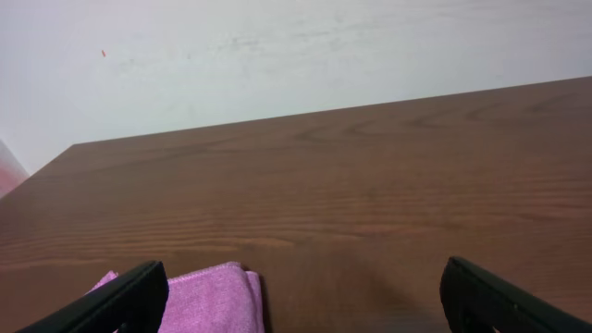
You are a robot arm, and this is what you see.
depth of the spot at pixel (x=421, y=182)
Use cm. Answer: Around 38.1 cm
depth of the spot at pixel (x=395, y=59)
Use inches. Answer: Around 22.4 in
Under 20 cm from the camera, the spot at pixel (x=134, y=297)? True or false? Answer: True
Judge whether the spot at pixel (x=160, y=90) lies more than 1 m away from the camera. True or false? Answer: False
